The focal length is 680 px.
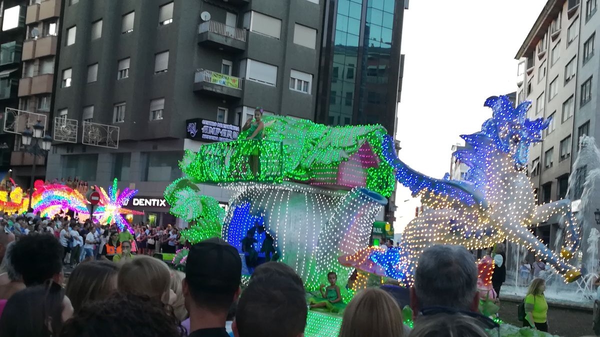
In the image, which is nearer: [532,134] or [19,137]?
[532,134]

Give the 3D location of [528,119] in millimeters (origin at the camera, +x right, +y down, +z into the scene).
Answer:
(3460, -750, 10234)

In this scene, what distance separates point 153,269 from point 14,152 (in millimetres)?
47254

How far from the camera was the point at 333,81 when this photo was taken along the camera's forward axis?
162 ft

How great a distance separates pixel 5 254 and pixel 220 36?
30.8 meters

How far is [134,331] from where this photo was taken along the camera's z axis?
190 cm

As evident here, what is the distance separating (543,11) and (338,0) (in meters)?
14.3

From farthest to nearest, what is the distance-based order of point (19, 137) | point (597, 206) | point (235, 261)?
point (19, 137) > point (597, 206) > point (235, 261)

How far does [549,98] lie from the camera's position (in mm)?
46312

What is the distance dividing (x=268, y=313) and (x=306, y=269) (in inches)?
468

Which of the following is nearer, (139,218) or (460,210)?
(460,210)

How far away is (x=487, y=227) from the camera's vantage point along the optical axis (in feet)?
33.4

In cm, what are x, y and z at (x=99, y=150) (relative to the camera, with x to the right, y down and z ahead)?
(-1161, -107, 3916)

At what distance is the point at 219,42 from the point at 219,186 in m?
19.2

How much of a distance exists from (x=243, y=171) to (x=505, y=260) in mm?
6421

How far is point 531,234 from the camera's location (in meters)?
9.88

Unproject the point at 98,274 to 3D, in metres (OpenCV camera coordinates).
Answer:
(-1.21, 0.64, 4.05)

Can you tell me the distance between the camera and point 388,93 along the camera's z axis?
166ft

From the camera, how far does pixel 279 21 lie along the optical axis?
3691 centimetres

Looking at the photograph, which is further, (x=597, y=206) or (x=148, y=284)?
(x=597, y=206)

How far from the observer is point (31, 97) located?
150 feet

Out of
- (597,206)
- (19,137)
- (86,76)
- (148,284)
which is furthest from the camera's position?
(19,137)

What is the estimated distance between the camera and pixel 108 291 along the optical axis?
400cm
